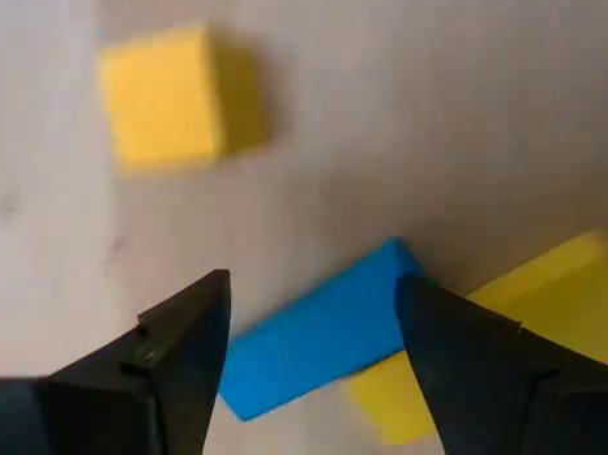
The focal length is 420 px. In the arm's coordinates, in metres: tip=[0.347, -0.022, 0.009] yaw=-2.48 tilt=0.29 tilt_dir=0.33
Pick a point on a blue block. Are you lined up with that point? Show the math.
Blue block: pixel (316, 337)
Going straight down, the gripper lands at: (324, 289)
Gap right in the picture ≈ -0.001 m
Gap up in the picture ≈ -0.013 m
Picture right, in the arm's axes = (cos(yaw), sin(yaw)) = (cos(-2.48), sin(-2.48)) = (-0.789, -0.614)
Picture up, in the arm's axes = (-sin(yaw), cos(yaw)) = (0.614, -0.789)
Move = gap right × picture right + gap up × picture up = -0.001 × (-0.789, -0.614) + (-0.013) × (0.614, -0.789) = (-0.007, 0.011) m
New position = tip + move = (0.347, -0.022) + (-0.007, 0.011) = (0.340, -0.011) m
Length of the move = √((-0.007)² + 0.011²) = 0.013 m
Lined up (within 0.02 m)? 0.013 < 0.02, so yes
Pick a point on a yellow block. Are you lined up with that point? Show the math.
Yellow block: pixel (539, 310)
Going straight down, the gripper lands at: (324, 289)
Gap right in the picture ≈ 0.051 m
Gap up in the picture ≈ 0.003 m
Picture right, in the arm's axes = (cos(yaw), sin(yaw)) = (cos(-2.48), sin(-2.48)) = (-0.789, -0.614)
Picture up, in the arm's axes = (-sin(yaw), cos(yaw)) = (0.614, -0.789)
Move = gap right × picture right + gap up × picture up = 0.051 × (-0.789, -0.614) + 0.003 × (0.614, -0.789) = (-0.038, -0.034) m
New position = tip + move = (0.347, -0.022) + (-0.038, -0.034) = (0.309, -0.056) m
Length of the move = √((-0.038)² + (-0.034)²) = 0.051 m
Lined up (within 0.02 m)? 0.051 ≥ 0.02, so no
